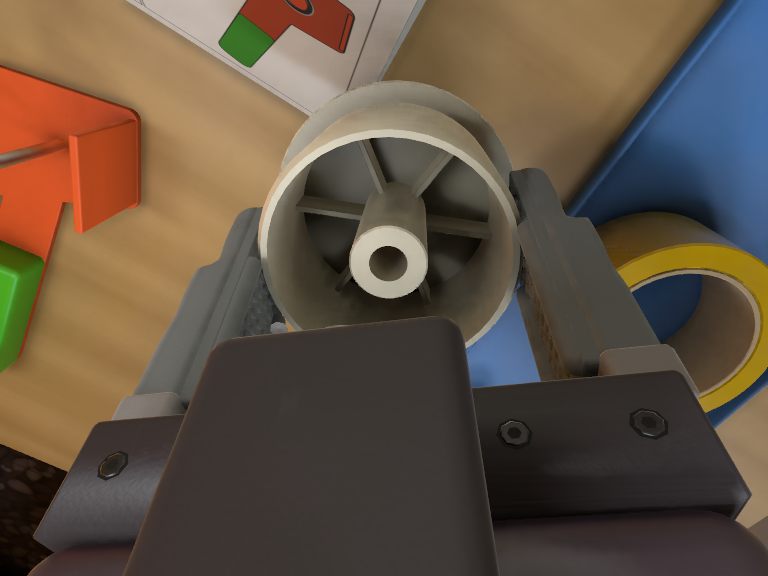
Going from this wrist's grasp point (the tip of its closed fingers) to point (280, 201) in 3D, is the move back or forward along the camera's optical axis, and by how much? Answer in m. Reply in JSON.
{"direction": "back", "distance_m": 0.025}

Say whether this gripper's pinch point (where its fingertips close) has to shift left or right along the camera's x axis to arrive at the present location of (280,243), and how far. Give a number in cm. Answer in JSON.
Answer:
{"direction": "left", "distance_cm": 3.4}

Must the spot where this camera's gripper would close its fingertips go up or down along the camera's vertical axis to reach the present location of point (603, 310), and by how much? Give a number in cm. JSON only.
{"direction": "down", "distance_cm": 2.5}

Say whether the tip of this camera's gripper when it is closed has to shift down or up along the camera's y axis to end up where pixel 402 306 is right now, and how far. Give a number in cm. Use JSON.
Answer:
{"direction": "down", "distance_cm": 2.7}

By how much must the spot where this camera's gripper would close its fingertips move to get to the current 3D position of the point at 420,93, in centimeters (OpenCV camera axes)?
(0.9, -4.3, 0.1)

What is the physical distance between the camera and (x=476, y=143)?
145 mm

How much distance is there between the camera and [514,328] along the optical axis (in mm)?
296

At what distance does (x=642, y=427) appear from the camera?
0.211 ft

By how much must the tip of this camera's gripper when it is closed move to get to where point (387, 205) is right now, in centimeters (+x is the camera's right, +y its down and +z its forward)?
(-0.2, -0.5, -1.2)

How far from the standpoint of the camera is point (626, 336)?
88 mm

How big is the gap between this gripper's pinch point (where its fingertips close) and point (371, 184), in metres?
0.024

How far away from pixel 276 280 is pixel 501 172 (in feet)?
0.282

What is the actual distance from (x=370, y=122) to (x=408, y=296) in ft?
0.272

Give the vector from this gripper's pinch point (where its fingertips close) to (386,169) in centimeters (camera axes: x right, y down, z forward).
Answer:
(-0.2, -2.1, 1.2)

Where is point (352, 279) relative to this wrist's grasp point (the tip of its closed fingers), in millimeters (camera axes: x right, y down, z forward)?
(-15, 17, 33)

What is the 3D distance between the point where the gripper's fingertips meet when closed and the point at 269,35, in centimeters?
9.4

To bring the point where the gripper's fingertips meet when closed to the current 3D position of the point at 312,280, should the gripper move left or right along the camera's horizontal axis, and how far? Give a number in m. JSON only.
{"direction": "left", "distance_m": 0.028}

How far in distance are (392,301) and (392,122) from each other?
8.1cm

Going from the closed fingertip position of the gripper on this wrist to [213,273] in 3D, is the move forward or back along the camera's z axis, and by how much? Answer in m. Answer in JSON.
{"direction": "back", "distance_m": 0.030}

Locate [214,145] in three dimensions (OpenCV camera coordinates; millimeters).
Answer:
(-91, -77, 259)
